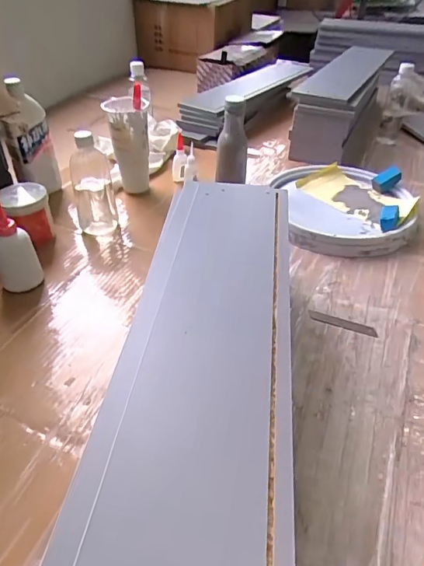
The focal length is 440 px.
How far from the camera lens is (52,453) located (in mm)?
498

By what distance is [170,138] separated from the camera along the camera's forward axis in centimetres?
112.1

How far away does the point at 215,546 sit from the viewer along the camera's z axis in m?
0.71

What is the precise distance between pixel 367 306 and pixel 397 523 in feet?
1.05

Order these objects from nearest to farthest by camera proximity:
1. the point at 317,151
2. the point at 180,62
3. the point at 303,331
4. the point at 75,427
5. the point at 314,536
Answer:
1. the point at 314,536
2. the point at 75,427
3. the point at 303,331
4. the point at 317,151
5. the point at 180,62

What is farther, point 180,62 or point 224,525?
point 180,62

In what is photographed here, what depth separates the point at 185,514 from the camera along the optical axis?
727mm

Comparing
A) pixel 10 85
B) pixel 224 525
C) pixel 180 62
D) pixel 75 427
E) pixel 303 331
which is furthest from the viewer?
pixel 180 62

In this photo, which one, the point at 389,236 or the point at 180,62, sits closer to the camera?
the point at 389,236

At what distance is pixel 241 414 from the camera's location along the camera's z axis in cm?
76.8

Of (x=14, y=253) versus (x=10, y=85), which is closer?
(x=14, y=253)

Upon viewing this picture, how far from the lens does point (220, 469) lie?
75.5 cm

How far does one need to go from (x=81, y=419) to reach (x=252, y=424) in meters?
0.35

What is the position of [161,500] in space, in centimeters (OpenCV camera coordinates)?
(-8.6, 36.6, 73.8)

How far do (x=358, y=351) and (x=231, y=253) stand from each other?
235 millimetres

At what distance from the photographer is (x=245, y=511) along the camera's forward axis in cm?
73.4

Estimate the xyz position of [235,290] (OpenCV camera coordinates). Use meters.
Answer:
(0.039, 0.012, 0.714)

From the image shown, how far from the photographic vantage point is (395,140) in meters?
1.23

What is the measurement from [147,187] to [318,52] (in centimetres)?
121.5

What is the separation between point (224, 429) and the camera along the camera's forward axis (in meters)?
0.76

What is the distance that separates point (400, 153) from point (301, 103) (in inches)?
14.05

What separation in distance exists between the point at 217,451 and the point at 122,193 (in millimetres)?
568

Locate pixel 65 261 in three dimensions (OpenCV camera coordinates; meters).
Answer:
(-0.276, -0.040, 0.823)
